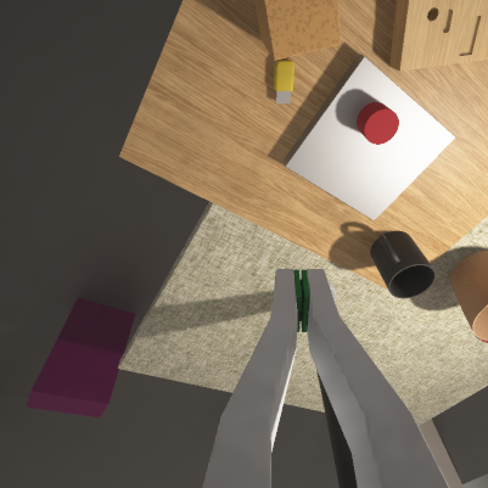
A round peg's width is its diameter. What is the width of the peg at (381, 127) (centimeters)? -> 4.4 cm
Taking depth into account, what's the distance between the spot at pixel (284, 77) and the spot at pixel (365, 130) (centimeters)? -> 12.2 cm
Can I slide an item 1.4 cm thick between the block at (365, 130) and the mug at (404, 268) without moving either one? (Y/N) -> Y
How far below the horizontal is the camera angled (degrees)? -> 53 deg
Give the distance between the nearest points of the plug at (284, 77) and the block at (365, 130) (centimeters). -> 4.1 cm
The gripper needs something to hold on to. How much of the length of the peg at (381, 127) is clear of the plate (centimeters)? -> 3.3 cm
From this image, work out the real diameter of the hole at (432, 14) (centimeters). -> 1.3 cm
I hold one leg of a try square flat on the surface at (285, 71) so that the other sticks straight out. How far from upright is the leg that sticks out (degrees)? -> 2 deg
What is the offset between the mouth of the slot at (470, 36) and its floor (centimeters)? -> 0.3 cm
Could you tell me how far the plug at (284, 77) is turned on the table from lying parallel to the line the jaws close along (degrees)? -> 88 deg
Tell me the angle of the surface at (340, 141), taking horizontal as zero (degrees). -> 0 deg
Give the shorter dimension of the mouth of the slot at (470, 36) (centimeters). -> 1.5 cm
